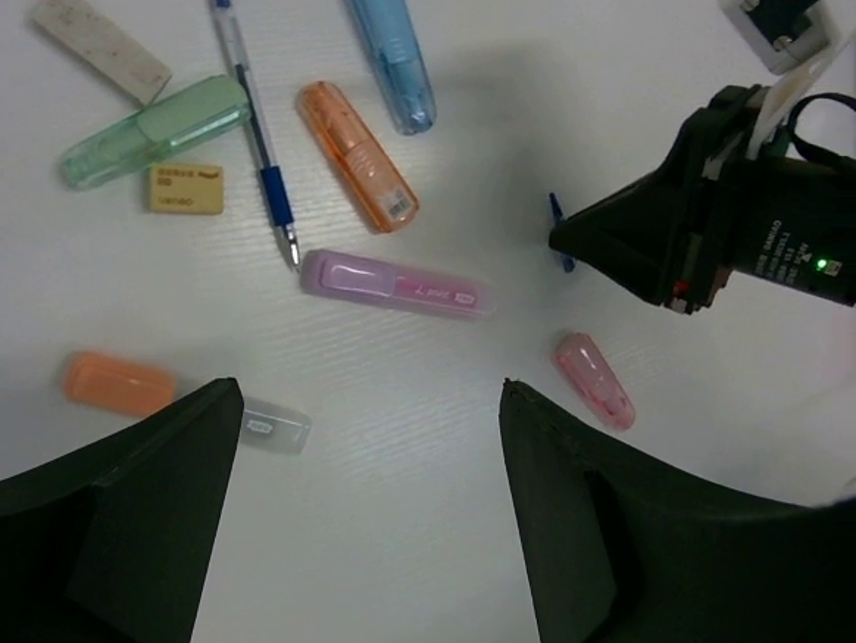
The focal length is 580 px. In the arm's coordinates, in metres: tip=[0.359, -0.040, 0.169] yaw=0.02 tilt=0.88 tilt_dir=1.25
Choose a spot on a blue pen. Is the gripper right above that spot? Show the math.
Blue pen: at (230, 34)
Spot straight below the gripper: (257, 341)
Gap right in the picture ≈ -0.013 m
Gap up in the picture ≈ 0.149 m
Picture right, in the arm's axes = (cos(yaw), sin(yaw)) = (cos(0.02), sin(0.02)) = (1.000, 0.020)
Picture up, in the arm's axes = (-sin(yaw), cos(yaw)) = (-0.020, 1.000)
Move = gap right · picture right + gap up · picture up = -0.013 · (1.000, 0.020) + 0.149 · (-0.020, 1.000) = (-0.016, 0.149) m
Target = tip + move = (0.359, -0.040) + (-0.016, 0.149) = (0.343, 0.109) m
Distance to move = √((-0.016)² + 0.149²) = 0.150 m
Lined up (within 0.02 m)? 0.150 ≥ 0.02, so no
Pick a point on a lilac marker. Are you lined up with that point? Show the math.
Lilac marker: at (334, 275)
Spot straight below the gripper: (257, 341)
Gap right in the picture ≈ 0.037 m
Gap up in the picture ≈ 0.033 m
Picture right, in the arm's axes = (cos(yaw), sin(yaw)) = (cos(0.02), sin(0.02)) = (1.000, 0.020)
Picture up, in the arm's axes = (-sin(yaw), cos(yaw)) = (-0.020, 1.000)
Move = gap right · picture right + gap up · picture up = 0.037 · (1.000, 0.020) + 0.033 · (-0.020, 1.000) = (0.036, 0.034) m
Target = tip + move = (0.359, -0.040) + (0.036, 0.034) = (0.395, -0.006) m
Distance to move = √(0.036² + 0.034²) = 0.050 m
Lined up (within 0.02 m)? 0.050 ≥ 0.02, so no
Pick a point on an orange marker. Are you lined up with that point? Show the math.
Orange marker: at (347, 143)
Spot straight below the gripper: (257, 341)
Gap right in the picture ≈ 0.045 m
Gap up in the picture ≈ 0.101 m
Picture right, in the arm's axes = (cos(yaw), sin(yaw)) = (cos(0.02), sin(0.02)) = (1.000, 0.020)
Picture up, in the arm's axes = (-sin(yaw), cos(yaw)) = (-0.020, 1.000)
Move = gap right · picture right + gap up · picture up = 0.045 · (1.000, 0.020) + 0.101 · (-0.020, 1.000) = (0.043, 0.102) m
Target = tip + move = (0.359, -0.040) + (0.043, 0.102) = (0.402, 0.062) m
Distance to move = √(0.043² + 0.102²) = 0.111 m
Lined up (within 0.02 m)? 0.111 ≥ 0.02, so no
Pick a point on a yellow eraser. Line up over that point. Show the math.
Yellow eraser: at (190, 189)
Spot straight below the gripper: (257, 341)
Gap right in the picture ≈ -0.033 m
Gap up in the picture ≈ 0.074 m
Picture right, in the arm's axes = (cos(yaw), sin(yaw)) = (cos(0.02), sin(0.02)) = (1.000, 0.020)
Picture up, in the arm's axes = (-sin(yaw), cos(yaw)) = (-0.020, 1.000)
Move = gap right · picture right + gap up · picture up = -0.033 · (1.000, 0.020) + 0.074 · (-0.020, 1.000) = (-0.034, 0.073) m
Target = tip + move = (0.359, -0.040) + (-0.034, 0.073) = (0.325, 0.033) m
Distance to move = √((-0.034)² + 0.073²) = 0.081 m
Lined up before the move (within 0.02 m)? 0.081 ≥ 0.02, so no
